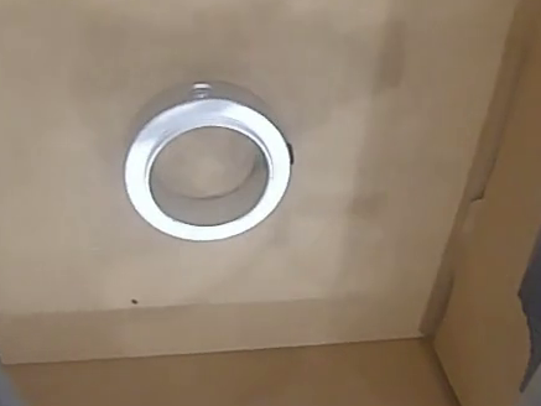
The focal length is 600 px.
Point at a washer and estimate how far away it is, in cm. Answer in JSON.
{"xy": [197, 105], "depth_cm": 16.8}
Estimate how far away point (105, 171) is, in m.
0.186
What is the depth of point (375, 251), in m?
0.217
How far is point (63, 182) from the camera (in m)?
0.186
